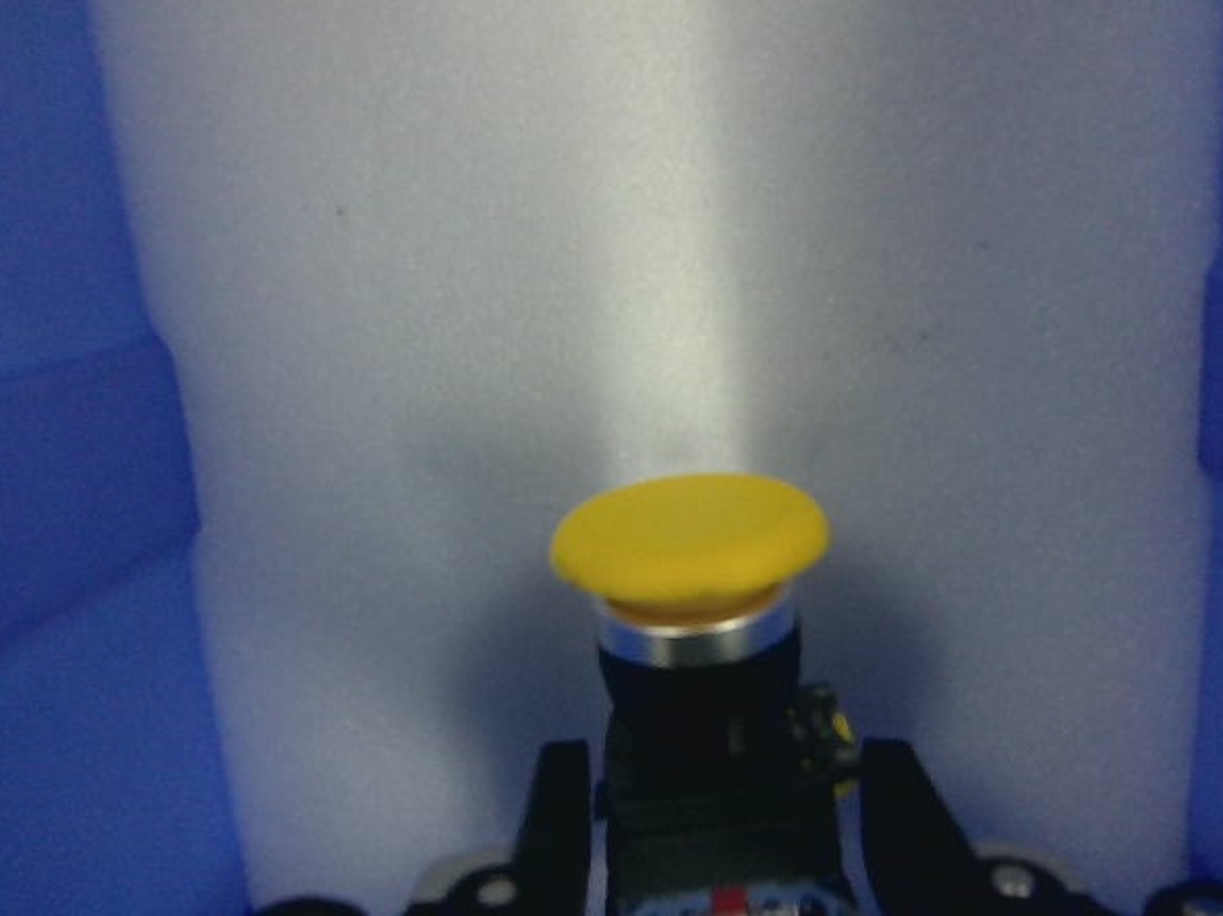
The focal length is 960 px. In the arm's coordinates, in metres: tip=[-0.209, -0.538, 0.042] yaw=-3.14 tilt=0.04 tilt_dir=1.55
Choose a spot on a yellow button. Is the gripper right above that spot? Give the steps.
Yellow button: pixel (678, 544)
Going straight down, the gripper lands at: (723, 798)
Gap right in the picture ≈ -0.007 m
Gap up in the picture ≈ 0.048 m
Picture right, in the arm's axes = (cos(yaw), sin(yaw)) = (cos(-3.14), sin(-3.14)) = (-1.000, -0.002)
Picture up, in the arm's axes = (-sin(yaw), cos(yaw)) = (0.002, -1.000)
Move = gap right · picture right + gap up · picture up = -0.007 · (-1.000, -0.002) + 0.048 · (0.002, -1.000) = (0.007, -0.048) m
Target = tip + move = (-0.209, -0.538) + (0.007, -0.048) = (-0.202, -0.586) m
Distance to move = √(0.007² + (-0.048)²) = 0.049 m
Lined up (within 0.02 m)? 0.049 ≥ 0.02, so no
